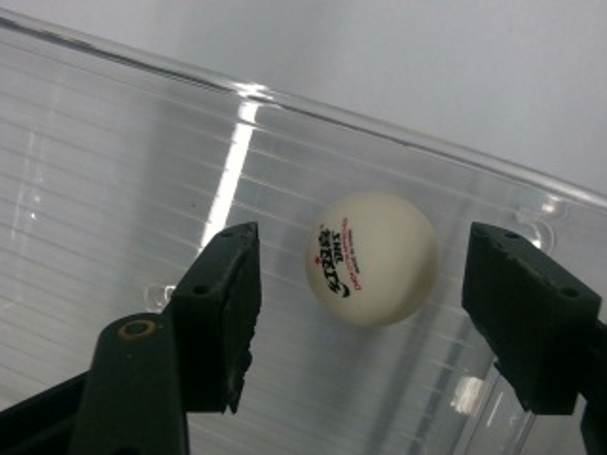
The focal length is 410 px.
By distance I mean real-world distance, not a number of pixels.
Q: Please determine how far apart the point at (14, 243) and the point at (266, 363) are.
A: Between the point at (14, 243) and the point at (266, 363), the distance is 4.9 in.
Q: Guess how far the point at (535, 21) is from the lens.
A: The point at (535, 21) has a depth from the camera of 5.2 in.
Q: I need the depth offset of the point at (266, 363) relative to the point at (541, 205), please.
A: Behind the point at (541, 205), at a greater camera distance, sits the point at (266, 363), by 1.2 in.
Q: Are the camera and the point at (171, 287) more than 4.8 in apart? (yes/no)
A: yes
